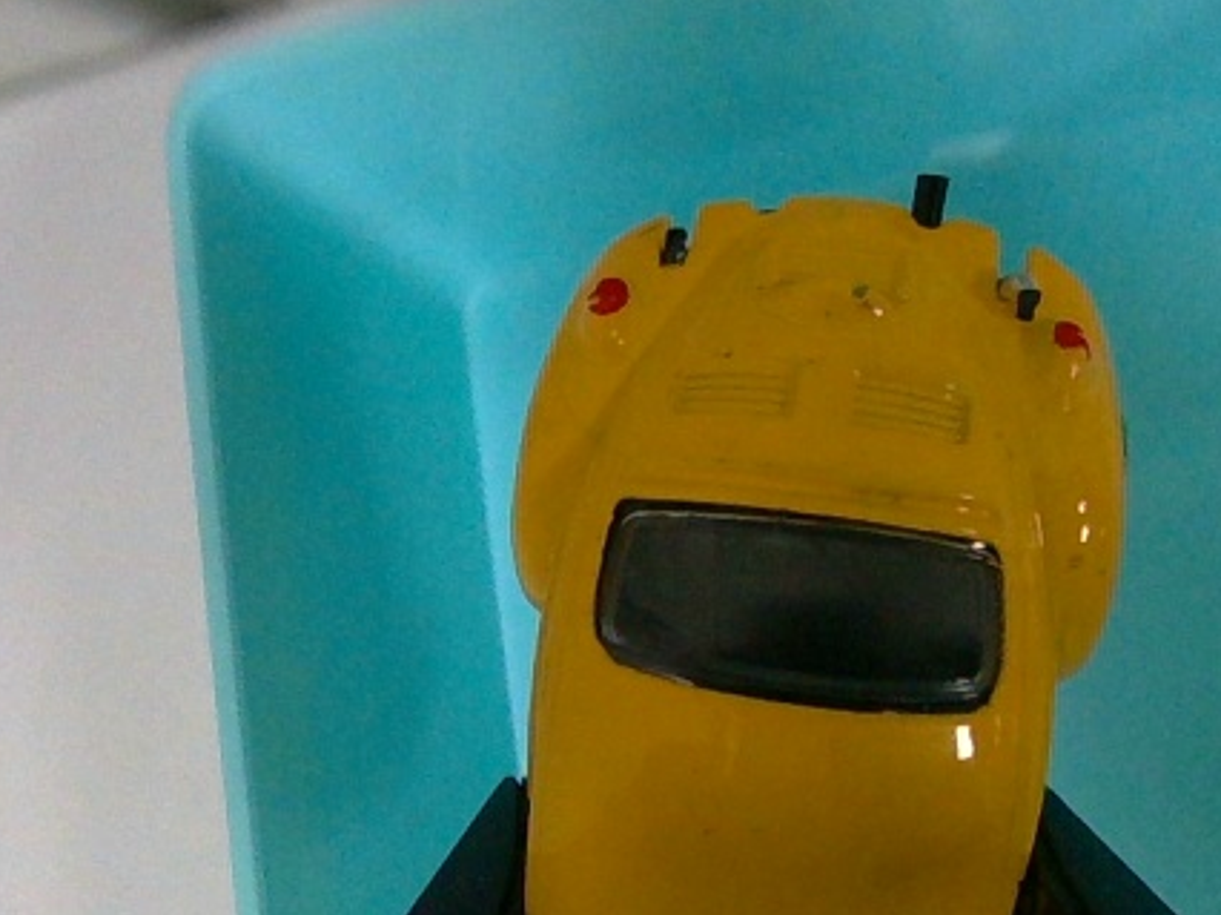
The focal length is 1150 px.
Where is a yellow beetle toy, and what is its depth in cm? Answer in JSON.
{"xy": [789, 675], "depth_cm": 7.4}
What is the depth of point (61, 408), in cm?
31.7
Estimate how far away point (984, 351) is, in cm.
8.1
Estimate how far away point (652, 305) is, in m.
0.086
